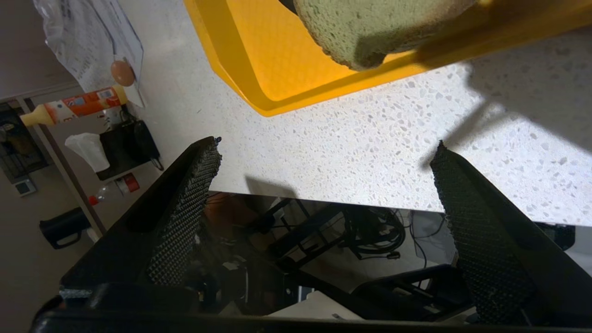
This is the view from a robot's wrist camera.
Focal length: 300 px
(1) Need to know the nearer one: the bread @ [366, 27] or the egg @ [123, 73].
Solution: The bread
(2) I want to know how far the tray @ [259, 59] is from the camera.
Solution: 30.1 cm
(3) Now find how far the tray @ [259, 59] is from the bread @ [366, 27].
Solution: 16.7 cm
